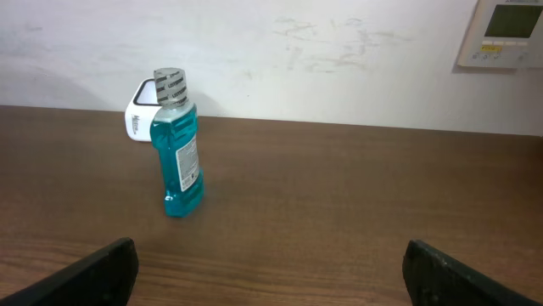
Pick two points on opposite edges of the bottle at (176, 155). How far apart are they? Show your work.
Physical span ≈ 17.5 cm
Opposite edges: (168, 68), (182, 216)
Apparent span = √((182 − 168)² + (216 − 68)²) = 149 px
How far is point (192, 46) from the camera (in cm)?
56.6
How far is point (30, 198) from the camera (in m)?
0.372
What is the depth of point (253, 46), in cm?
55.7
